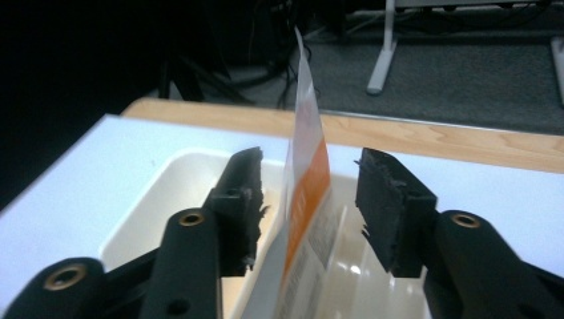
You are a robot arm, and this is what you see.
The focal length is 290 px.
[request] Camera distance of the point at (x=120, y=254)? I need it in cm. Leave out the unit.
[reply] 24.3
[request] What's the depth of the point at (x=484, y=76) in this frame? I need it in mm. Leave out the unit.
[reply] 1329
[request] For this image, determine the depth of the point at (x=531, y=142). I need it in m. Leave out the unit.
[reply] 0.344
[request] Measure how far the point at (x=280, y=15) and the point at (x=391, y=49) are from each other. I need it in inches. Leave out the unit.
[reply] 25.3
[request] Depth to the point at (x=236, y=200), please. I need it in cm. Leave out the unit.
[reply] 7.4
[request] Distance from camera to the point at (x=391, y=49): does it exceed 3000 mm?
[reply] Nope
